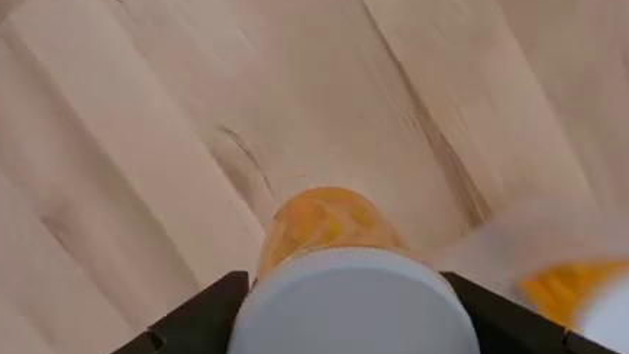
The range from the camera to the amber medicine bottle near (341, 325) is 75 millimetres.
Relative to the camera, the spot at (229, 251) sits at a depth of 228 millimetres.
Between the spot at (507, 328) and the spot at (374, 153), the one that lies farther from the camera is the spot at (374, 153).
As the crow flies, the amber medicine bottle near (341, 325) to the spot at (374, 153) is 146 millimetres.
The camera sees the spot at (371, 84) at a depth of 208 millimetres.
